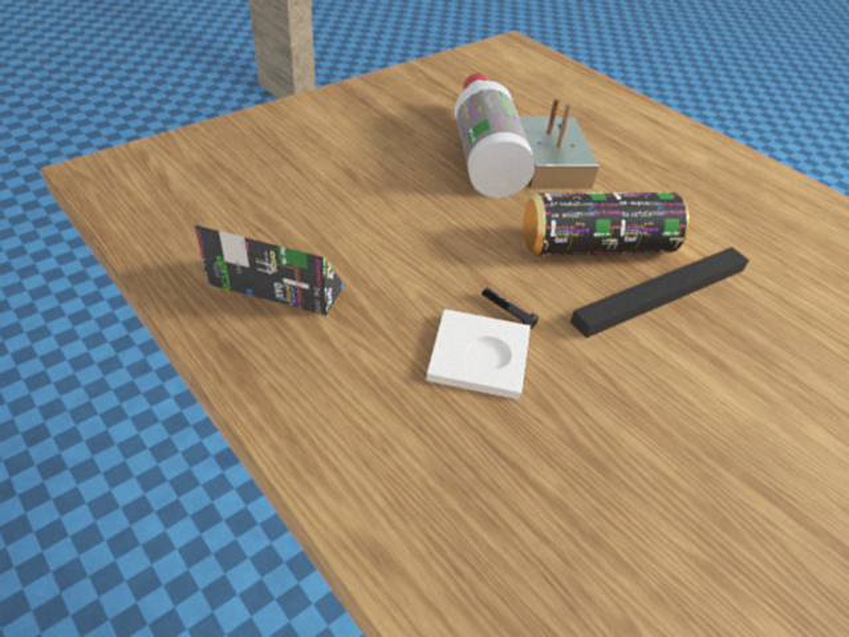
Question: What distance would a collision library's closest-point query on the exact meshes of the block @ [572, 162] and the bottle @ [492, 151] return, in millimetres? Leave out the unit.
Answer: 5

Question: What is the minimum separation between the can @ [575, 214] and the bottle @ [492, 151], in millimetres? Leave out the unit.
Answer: 50

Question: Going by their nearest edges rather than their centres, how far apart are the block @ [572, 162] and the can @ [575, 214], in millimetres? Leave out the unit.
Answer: 65

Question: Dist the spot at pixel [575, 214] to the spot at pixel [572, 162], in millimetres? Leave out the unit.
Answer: 118

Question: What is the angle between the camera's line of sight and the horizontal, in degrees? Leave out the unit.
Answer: 45

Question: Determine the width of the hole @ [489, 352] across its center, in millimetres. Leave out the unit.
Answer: 33

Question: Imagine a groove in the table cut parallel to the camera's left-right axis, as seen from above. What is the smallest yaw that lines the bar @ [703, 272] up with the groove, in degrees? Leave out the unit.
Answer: 30

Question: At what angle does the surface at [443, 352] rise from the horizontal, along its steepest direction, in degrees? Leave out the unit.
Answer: 0

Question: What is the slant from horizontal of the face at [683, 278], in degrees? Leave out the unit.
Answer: 1

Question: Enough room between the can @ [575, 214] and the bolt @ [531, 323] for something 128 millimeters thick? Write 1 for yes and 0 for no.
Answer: 0

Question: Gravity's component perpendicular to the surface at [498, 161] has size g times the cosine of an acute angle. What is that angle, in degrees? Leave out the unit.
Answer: 90

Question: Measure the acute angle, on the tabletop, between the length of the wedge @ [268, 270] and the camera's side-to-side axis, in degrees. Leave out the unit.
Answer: 16

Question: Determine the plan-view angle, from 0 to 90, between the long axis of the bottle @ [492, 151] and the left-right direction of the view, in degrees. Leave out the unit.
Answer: 85

